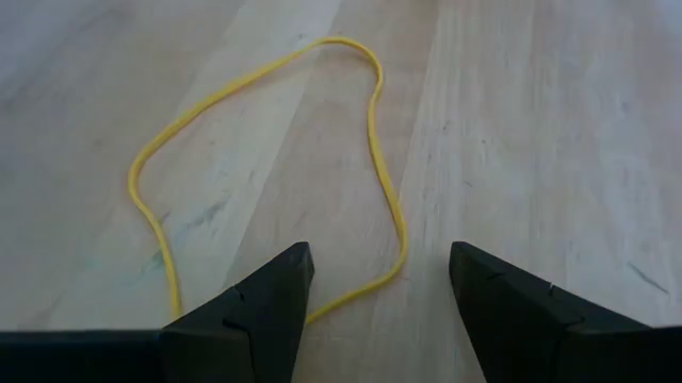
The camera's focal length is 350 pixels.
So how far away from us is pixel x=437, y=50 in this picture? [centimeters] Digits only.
15.7
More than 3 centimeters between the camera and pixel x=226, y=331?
yes
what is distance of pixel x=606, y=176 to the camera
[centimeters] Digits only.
13.1
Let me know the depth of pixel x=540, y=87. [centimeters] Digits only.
14.8
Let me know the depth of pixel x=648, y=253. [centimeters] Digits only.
11.9
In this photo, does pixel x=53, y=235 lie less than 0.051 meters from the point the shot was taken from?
no
